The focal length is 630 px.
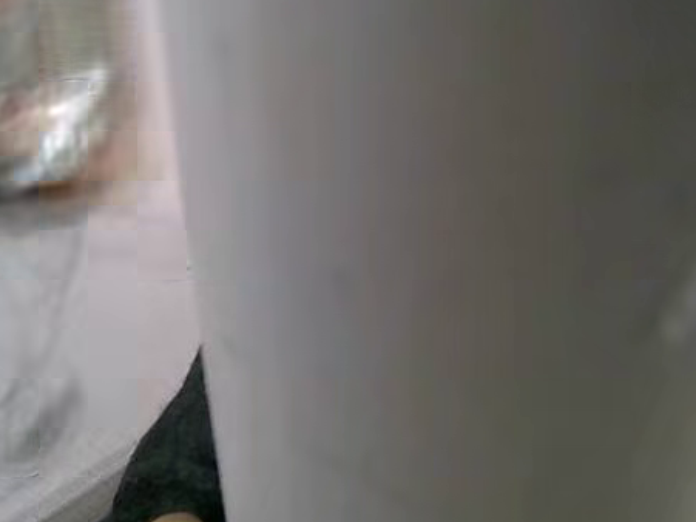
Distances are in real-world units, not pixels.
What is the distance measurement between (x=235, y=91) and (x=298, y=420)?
1.12 inches

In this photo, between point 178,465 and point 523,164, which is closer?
point 523,164

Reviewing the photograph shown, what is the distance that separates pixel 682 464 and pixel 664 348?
15 millimetres

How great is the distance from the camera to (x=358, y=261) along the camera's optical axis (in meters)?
0.05

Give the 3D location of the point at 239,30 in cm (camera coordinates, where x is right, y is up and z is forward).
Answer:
(-0.8, 1.7, 4.4)

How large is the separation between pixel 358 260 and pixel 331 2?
0.02m

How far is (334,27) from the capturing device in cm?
4.0

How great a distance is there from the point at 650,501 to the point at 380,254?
3.5 cm

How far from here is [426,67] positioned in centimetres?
3.9

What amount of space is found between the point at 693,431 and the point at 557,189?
27 millimetres

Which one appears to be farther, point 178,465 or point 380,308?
point 178,465

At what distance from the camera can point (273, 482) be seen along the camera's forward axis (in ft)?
0.20

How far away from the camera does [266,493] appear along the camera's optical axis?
61 millimetres

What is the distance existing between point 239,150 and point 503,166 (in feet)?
0.07

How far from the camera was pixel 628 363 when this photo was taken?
0.154ft

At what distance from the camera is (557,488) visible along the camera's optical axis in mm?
53

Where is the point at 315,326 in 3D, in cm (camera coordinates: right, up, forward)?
(-0.3, -0.5, 5.0)

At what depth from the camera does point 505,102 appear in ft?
0.13

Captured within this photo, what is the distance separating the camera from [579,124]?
0.129 ft

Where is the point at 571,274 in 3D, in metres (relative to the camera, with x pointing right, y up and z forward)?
(0.016, -0.001, 0.044)
